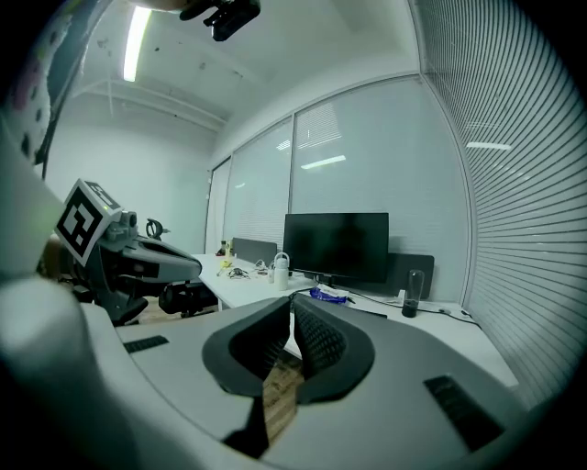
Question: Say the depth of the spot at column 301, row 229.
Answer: Looks like 854 millimeters.

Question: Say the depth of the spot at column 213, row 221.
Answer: Looks like 2346 millimeters.

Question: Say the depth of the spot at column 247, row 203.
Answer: Looks like 1634 millimeters.

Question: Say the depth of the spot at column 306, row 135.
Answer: Looks like 1165 millimeters.

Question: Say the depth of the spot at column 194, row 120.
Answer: Looks like 2279 millimeters.

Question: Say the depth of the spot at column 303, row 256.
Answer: Looks like 828 millimeters.

